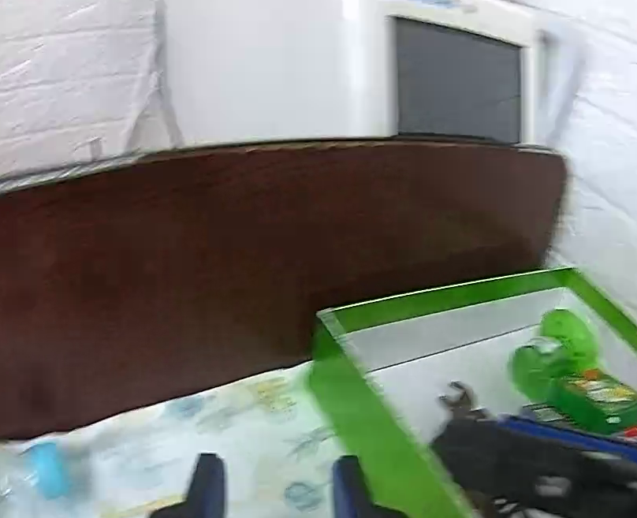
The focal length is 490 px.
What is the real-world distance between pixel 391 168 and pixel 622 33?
10.96 inches

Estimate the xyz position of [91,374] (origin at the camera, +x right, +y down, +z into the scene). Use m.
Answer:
(-0.118, 0.057, 0.225)

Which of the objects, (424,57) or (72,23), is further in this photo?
(72,23)

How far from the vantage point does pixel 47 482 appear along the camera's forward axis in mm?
184

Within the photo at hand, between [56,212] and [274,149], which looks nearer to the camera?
[56,212]

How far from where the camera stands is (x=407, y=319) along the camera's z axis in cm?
32.5

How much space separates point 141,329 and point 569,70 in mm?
399

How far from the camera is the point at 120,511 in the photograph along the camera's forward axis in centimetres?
21.3

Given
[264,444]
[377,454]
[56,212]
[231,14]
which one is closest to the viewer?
[56,212]

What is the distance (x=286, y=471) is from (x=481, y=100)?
0.995ft

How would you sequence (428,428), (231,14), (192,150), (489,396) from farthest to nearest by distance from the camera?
1. (231,14)
2. (489,396)
3. (428,428)
4. (192,150)

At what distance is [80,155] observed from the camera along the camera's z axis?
2.134ft

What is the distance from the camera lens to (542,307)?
1.364 feet

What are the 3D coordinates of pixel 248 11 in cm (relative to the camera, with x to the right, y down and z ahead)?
(-5.4, -21.3, 37.1)

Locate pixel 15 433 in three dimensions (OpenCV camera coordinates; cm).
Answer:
(-16.5, 8.8, 21.2)

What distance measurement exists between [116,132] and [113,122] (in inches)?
0.70

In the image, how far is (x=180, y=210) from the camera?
0.701 ft

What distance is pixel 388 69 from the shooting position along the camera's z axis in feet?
0.969

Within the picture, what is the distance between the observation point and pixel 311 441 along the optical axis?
0.913 ft

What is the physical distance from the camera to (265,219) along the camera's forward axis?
24.2cm

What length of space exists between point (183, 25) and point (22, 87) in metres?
0.254

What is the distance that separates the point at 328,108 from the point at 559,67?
23.1cm

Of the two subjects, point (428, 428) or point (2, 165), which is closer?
point (428, 428)
